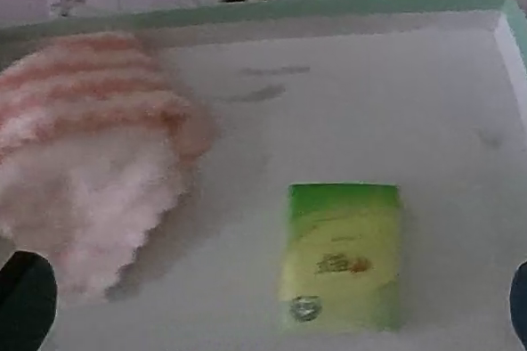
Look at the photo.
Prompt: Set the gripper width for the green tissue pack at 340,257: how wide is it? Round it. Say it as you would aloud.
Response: Five centimetres

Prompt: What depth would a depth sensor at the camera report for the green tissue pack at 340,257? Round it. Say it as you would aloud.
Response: Twenty-one centimetres

